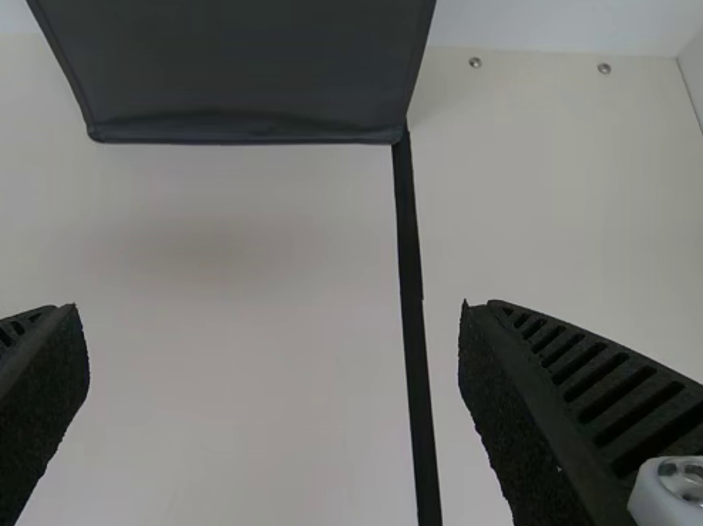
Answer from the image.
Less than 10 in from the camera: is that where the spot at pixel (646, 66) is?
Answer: No
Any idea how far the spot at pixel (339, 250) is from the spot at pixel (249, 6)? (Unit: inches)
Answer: 8.0 in
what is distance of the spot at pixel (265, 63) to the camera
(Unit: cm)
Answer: 44.0 cm
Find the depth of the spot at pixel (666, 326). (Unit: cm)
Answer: 49.0 cm
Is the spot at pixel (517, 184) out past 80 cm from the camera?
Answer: No
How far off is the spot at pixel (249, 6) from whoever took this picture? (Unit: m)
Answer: 0.388 m
